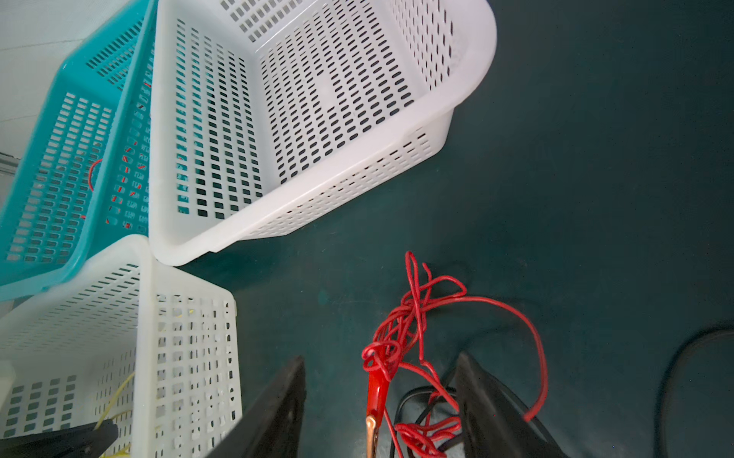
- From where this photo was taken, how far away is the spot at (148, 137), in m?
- 0.281 meters
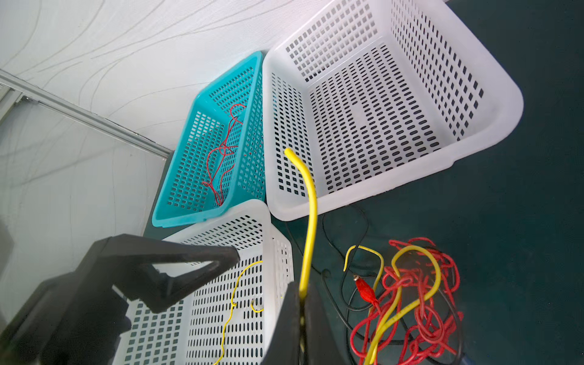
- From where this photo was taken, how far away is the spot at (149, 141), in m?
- 0.777 meters
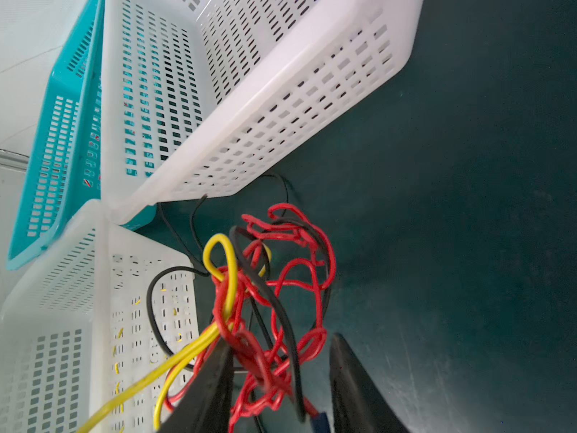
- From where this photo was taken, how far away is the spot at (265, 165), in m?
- 0.212 meters
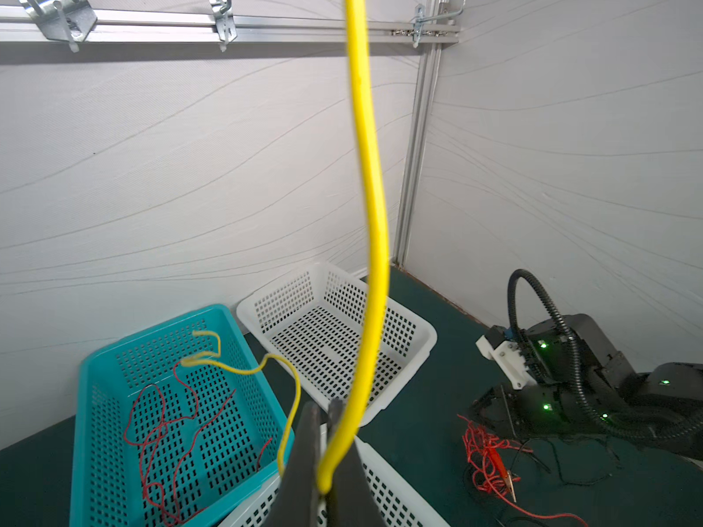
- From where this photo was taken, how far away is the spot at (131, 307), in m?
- 0.505 meters
